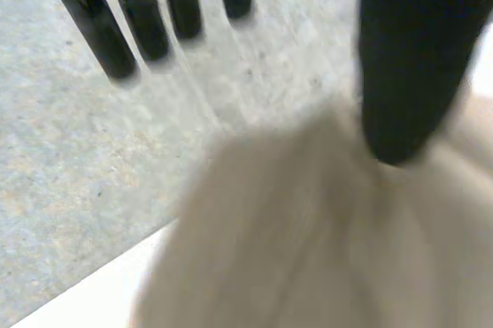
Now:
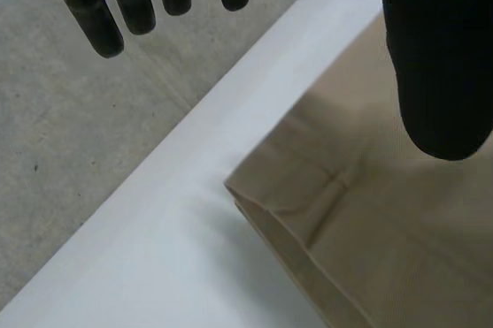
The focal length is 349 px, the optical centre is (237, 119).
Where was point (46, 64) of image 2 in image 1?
[134, 109]
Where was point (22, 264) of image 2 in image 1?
[63, 275]
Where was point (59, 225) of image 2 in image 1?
[103, 249]
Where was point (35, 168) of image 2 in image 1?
[99, 194]
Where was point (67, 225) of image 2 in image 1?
[109, 251]
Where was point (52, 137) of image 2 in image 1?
[120, 171]
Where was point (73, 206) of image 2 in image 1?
[119, 235]
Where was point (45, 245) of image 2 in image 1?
[86, 263]
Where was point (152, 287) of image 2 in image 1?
out of view
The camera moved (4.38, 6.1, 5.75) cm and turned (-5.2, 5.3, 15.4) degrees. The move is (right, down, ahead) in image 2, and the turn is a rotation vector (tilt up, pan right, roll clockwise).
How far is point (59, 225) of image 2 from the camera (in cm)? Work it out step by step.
In image 1: (103, 249)
Lens distortion: small
With the camera's turn undone = (103, 249) rotated by (5.2, -5.3, -15.4) degrees = (106, 253)
Disparity in x = 106 - 59 = 47 px
Pixels from centre = 106 - 237 = -131 px
Depth = (focal length * move right - pixels from centre * move ahead) / disparity = (349 * 4.38 - (-131) * 5.75) / 47 = (1528.62 - (-753.25)) / 47 = 2281.87 / 47 = 48.6 cm
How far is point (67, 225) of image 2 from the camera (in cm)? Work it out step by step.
In image 1: (109, 251)
Lens distortion: small
With the camera's turn undone = (109, 251) rotated by (5.2, -5.3, -15.4) degrees = (113, 253)
Disparity in x = 113 - 67 = 46 px
Pixels from centre = 113 - 237 = -124 px
Depth = (focal length * move right - pixels from centre * move ahead) / disparity = (349 * 4.38 - (-124) * 5.75) / 46 = (1528.62 - (-713)) / 46 = 2241.62 / 46 = 48.7 cm
